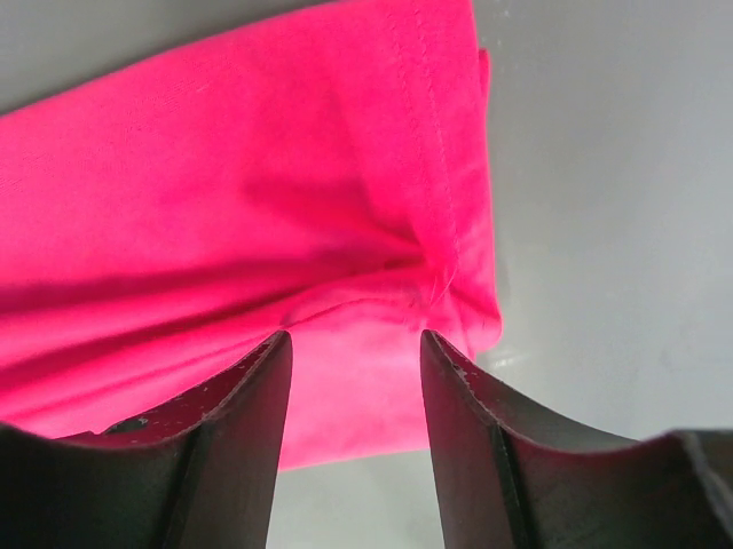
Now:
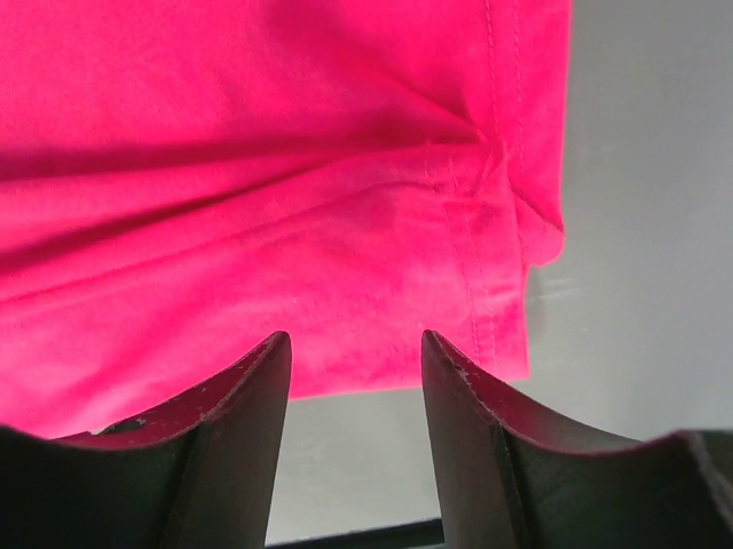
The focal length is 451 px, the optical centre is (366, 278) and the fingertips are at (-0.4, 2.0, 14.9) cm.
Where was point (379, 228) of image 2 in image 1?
[345, 330]
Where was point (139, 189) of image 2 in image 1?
[127, 312]
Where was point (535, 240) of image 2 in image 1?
[478, 332]
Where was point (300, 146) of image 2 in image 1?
[270, 275]
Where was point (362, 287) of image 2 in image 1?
[333, 375]
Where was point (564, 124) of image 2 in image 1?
[492, 240]
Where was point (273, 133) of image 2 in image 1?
[244, 265]
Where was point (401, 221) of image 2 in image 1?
[365, 327]
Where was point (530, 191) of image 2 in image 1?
[470, 291]
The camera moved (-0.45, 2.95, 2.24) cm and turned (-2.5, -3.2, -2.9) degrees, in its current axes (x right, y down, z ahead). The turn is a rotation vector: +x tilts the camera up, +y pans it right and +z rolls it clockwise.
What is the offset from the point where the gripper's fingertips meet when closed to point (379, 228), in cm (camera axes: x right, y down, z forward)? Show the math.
Match in image 1: (345, 330)
Lens distortion: small
With the camera's turn undone = (345, 330) rotated by (2.5, 3.2, 2.9) degrees = (368, 310)
Parallax in y = 310 - 228 = 82 px
Pixels from centre = 310 - 278 = 32 px
Depth = (focal length * move down - pixels from centre * move ahead) / parallax = (451 * 2.95 - 32 * 2.24) / 82 = (1330.45 - 71.68) / 82 = 1258.77 / 82 = 15.4 cm
Right of the camera = (x - centre x) * depth / focal length = (379 - 366) * 15.4 / 451 = 0.4 cm
Down from the camera = (y - centre y) * depth / focal length = (228 - 278) * 15.4 / 451 = -1.7 cm
From the fingertips = (right, down, depth) - fingertips = (0.4, -1.7, 15.4) - (-0.4, 2.0, 14.9) = (0.8, -3.7, 0.5) cm
Would closing now pinch that exact spot? no
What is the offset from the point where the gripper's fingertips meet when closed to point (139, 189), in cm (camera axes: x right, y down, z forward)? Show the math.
Match in image 1: (127, 312)
Lens distortion: small
With the camera's turn undone = (127, 312) rotated by (2.5, 3.2, 2.9) degrees = (158, 280)
Parallax in y = 280 - 189 = 91 px
Pixels from centre = 280 - 278 = 2 px
Depth = (focal length * move down - pixels from centre * move ahead) / parallax = (451 * 2.95 - 2 * 2.24) / 91 = (1330.45 - 4.48) / 91 = 1325.97 / 91 = 14.6 cm
Right of the camera = (x - centre x) * depth / focal length = (139 - 366) * 14.6 / 451 = -7.3 cm
Down from the camera = (y - centre y) * depth / focal length = (189 - 278) * 14.6 / 451 = -2.9 cm
From the fingertips = (right, down, depth) - fingertips = (-7.3, -2.9, 14.6) - (-0.4, 2.0, 14.9) = (-6.9, -4.9, -0.3) cm
Would closing now pinch that exact spot? no
